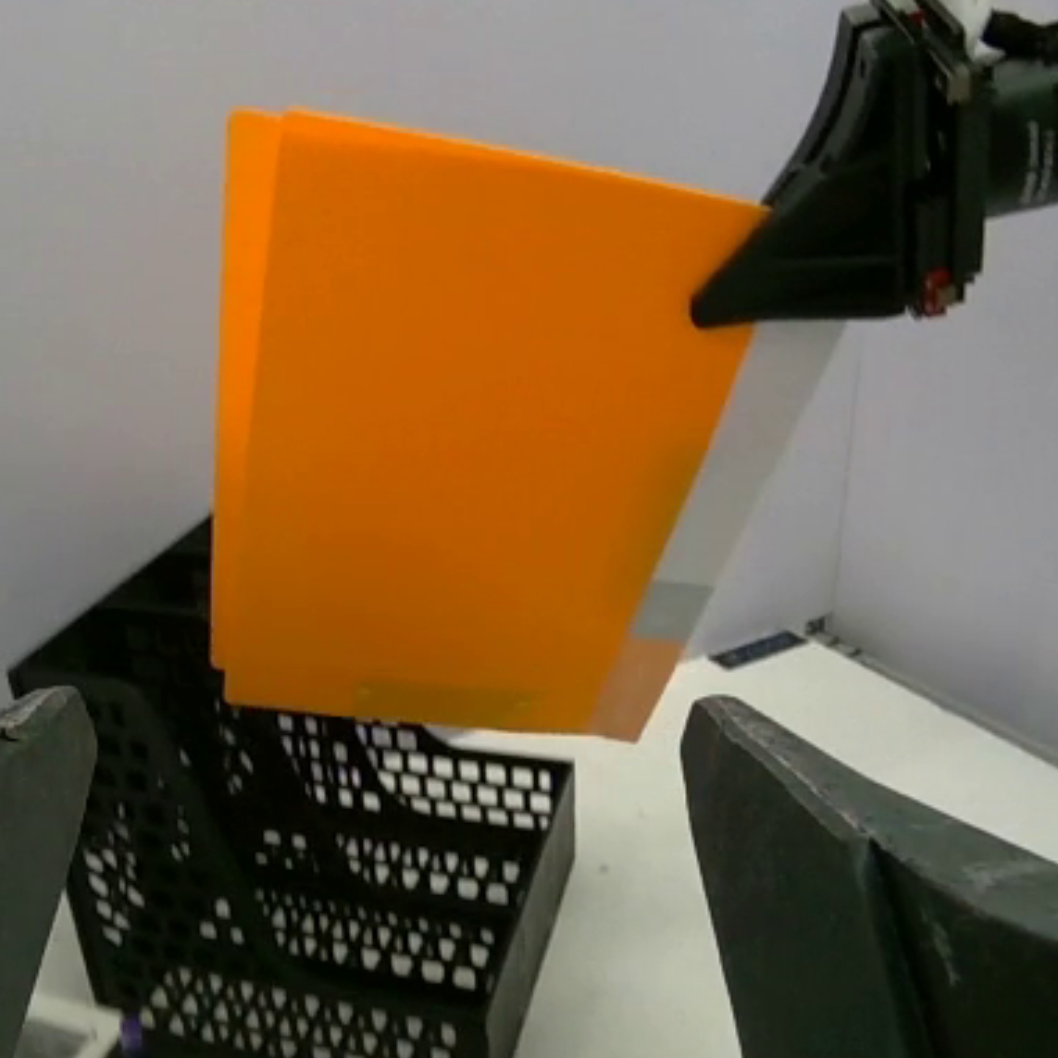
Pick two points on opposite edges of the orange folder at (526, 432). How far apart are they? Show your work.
True size ≈ 21.4 cm
Edge pixels: (220, 405), (707, 448)
Apparent size = sqrt((707 - 220)^2 + (448 - 405)^2) = 489 px
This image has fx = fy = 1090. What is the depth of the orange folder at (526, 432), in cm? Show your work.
Depth = focal length * true size / apparent size = 1090 * 21.4 / 489 = 47.7 cm
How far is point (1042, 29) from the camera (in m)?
0.36
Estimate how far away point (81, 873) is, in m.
0.64
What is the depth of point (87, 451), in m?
0.77
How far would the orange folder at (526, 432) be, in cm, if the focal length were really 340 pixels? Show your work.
Depth = focal length * true size / apparent size = 340 * 21.4 / 489 = 14.9 cm
